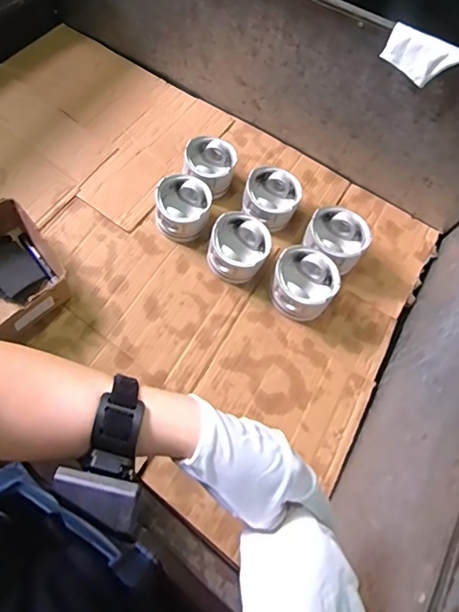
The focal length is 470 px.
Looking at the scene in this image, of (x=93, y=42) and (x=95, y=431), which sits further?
(x=93, y=42)

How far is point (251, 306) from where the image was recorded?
2.947 feet

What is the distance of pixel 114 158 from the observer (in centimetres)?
94.9

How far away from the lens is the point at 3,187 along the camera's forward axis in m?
0.883

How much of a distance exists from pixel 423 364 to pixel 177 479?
0.390 m

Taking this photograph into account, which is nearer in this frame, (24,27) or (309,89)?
(309,89)

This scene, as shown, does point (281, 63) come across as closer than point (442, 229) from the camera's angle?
Yes

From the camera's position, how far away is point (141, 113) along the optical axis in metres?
1.000

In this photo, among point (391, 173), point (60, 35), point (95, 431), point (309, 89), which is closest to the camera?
point (95, 431)

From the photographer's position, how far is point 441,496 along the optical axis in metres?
0.519

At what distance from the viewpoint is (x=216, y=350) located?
86.6cm

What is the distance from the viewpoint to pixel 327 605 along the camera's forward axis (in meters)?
0.414

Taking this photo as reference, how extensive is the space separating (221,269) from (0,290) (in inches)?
15.41

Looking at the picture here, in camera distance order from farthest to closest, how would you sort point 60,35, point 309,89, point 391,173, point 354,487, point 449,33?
point 449,33 → point 60,35 → point 391,173 → point 309,89 → point 354,487

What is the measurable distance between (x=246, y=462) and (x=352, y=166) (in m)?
0.741

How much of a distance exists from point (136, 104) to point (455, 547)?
0.921m

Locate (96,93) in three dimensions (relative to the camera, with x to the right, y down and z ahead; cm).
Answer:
(-31.8, -50.4, 99.9)

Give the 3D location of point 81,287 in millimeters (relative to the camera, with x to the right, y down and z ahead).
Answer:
(-273, -41, 856)

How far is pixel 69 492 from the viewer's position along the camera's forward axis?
1.298 feet

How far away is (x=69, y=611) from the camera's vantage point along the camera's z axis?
0.500m

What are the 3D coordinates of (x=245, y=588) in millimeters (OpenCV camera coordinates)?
(4, 185, 421)

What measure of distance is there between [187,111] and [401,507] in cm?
80.9

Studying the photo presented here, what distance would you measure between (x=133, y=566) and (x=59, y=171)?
0.683 meters
